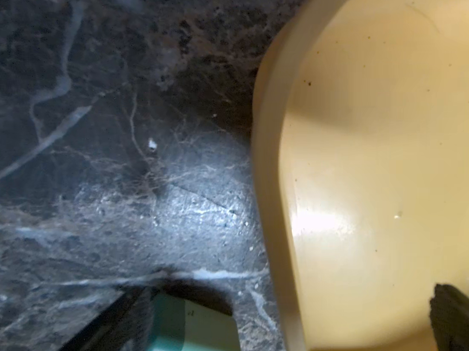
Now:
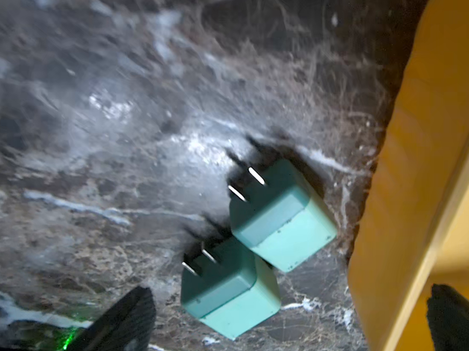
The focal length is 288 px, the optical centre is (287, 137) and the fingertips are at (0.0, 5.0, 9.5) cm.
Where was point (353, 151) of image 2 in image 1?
[244, 255]
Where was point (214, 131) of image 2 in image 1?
[66, 294]
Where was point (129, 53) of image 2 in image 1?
out of view
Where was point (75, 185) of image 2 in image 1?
out of view
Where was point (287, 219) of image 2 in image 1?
out of view
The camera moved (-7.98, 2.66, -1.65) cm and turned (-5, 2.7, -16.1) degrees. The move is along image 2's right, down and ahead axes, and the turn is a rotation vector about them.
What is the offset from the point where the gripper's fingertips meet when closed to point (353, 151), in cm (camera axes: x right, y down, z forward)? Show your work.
In image 1: (244, 255)
Lens distortion: small
With the camera's turn undone = (244, 255) rotated by (5, -2.7, 16.1) degrees = (205, 210)
Shift in x = 205 - 353 = -148 px
Pixels from centre = 205 - 287 = -82 px
Depth = (focal length * move right - pixels from centre * move ahead) / shift = (288 * (-7.98) - (-82) * (-1.65)) / (-148) = (-2298.24 - 135.3) / (-148) = -2433.54 / (-148) = 16.4 cm
Right of the camera = (x - centre x) * depth / focal length = (353 - 287) * 16.4 / 288 = 3.8 cm
Down from the camera = (y - centre y) * depth / focal length = (151 - 137) * 16.4 / 288 = 0.8 cm
From the fingertips = (right, down, depth) - fingertips = (3.8, 0.8, 16.4) - (0.0, 5.0, 9.5) = (3.8, -4.2, 6.9) cm
Between the fingers? no
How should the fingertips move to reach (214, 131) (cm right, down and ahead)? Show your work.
In image 1: (66, 294)
Lens distortion: small
With the camera's turn undone = (66, 294) rotated by (5, -2.7, 16.1) degrees = (19, 200)
Shift in x = 19 - 214 = -195 px
Pixels from centre = 19 - 287 = -268 px
Depth = (focal length * move right - pixels from centre * move ahead) / shift = (288 * (-7.98) - (-268) * (-1.65)) / (-195) = (-2298.24 - 442.2) / (-195) = -2740.44 / (-195) = 14.1 cm
Right of the camera = (x - centre x) * depth / focal length = (214 - 287) * 14.1 / 288 = -3.6 cm
Down from the camera = (y - centre y) * depth / focal length = (131 - 137) * 14.1 / 288 = -0.3 cm
From the fingertips = (right, down, depth) - fingertips = (-3.6, -0.3, 14.1) - (0.0, 5.0, 9.5) = (-3.6, -5.3, 4.6) cm
Between the fingers? no
